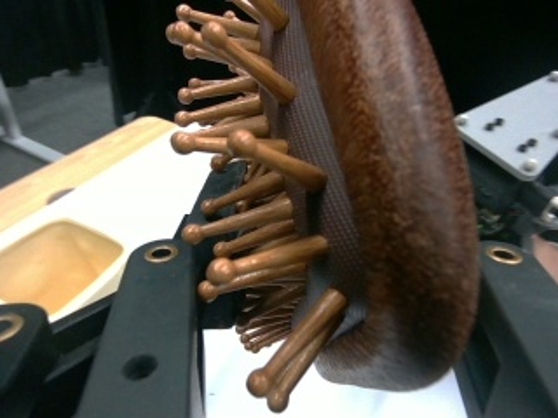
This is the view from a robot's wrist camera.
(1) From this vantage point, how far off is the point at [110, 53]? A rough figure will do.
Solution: Approximately 1.3 meters
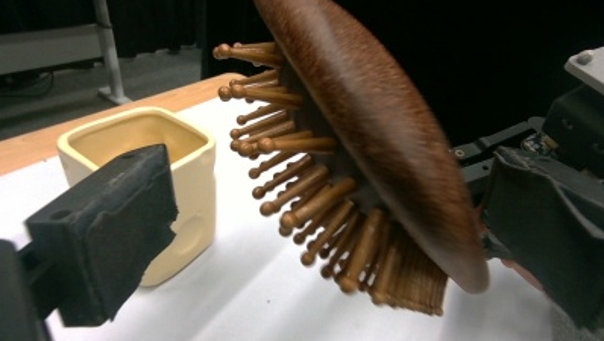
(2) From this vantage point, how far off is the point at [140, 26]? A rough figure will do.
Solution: Approximately 2.1 meters
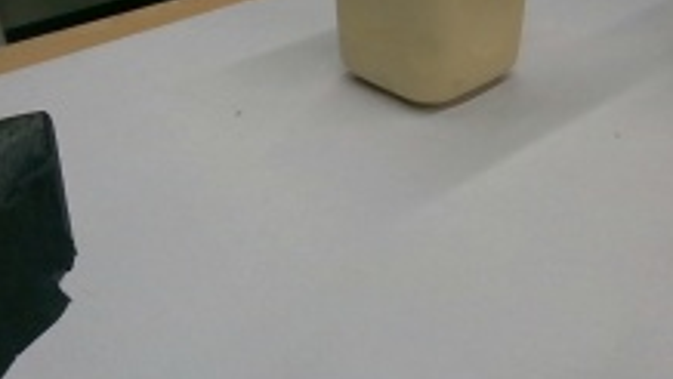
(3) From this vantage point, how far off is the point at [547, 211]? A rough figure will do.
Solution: Approximately 0.3 meters
